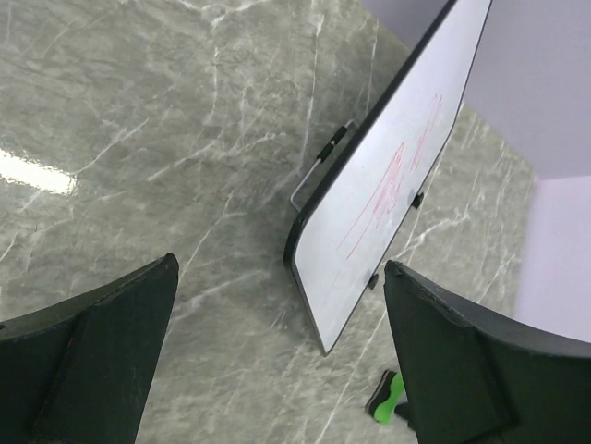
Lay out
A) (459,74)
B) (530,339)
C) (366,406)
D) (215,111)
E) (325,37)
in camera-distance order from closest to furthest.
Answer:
1. (530,339)
2. (215,111)
3. (459,74)
4. (325,37)
5. (366,406)

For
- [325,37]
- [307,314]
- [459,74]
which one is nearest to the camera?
[307,314]

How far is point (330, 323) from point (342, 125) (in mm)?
261

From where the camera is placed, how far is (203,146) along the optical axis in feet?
1.225

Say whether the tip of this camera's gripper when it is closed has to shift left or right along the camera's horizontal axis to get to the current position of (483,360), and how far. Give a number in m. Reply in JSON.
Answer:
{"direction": "right", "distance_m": 0.043}

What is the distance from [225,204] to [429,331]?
316 millimetres

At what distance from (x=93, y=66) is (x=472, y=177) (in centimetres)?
62.6

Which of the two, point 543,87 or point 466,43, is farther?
point 543,87

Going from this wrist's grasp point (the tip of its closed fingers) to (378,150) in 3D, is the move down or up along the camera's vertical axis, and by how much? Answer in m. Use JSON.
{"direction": "up", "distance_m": 0.070}

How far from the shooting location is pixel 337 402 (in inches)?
19.14

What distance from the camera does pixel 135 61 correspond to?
33.4cm

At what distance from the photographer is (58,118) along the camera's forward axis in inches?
11.81

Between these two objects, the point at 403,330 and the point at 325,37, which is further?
the point at 325,37

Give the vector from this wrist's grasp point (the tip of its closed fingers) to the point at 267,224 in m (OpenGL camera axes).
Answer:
(-0.025, 0.018, -0.270)

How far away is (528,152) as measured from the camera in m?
0.769

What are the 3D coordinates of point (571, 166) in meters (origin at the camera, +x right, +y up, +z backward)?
(0.603, 0.127, -0.778)

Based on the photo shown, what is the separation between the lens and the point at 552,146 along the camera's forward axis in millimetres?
728

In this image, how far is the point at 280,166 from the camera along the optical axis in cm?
42.8

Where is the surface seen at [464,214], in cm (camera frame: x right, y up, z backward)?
(31.4, 1.9, -66.1)

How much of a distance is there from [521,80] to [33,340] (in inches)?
27.63

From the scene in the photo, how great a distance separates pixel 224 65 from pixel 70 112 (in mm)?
160

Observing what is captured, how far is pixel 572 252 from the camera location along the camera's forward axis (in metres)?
0.772

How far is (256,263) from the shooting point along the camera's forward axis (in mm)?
411

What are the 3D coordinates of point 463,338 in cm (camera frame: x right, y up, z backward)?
(3.7, -2.5, -7.9)

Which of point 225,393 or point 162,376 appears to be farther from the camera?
point 225,393

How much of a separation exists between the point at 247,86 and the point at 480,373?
38.8cm

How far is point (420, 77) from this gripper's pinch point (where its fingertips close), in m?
0.207
